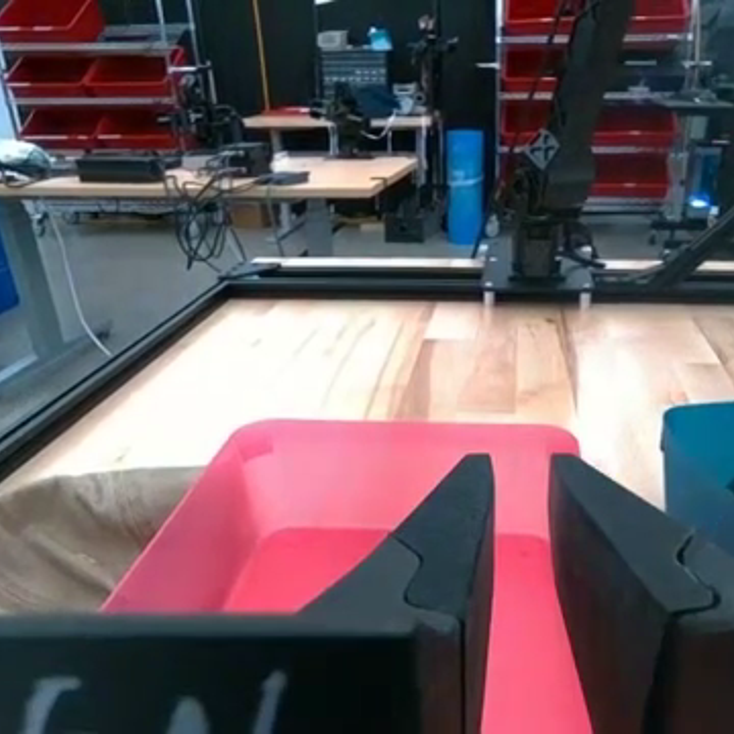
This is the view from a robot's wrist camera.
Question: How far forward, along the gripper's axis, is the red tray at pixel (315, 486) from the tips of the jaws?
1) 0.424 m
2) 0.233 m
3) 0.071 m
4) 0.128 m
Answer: 2)

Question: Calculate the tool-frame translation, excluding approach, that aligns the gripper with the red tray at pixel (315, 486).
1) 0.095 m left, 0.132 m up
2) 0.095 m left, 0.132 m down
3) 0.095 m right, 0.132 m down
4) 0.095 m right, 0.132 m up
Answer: 2)

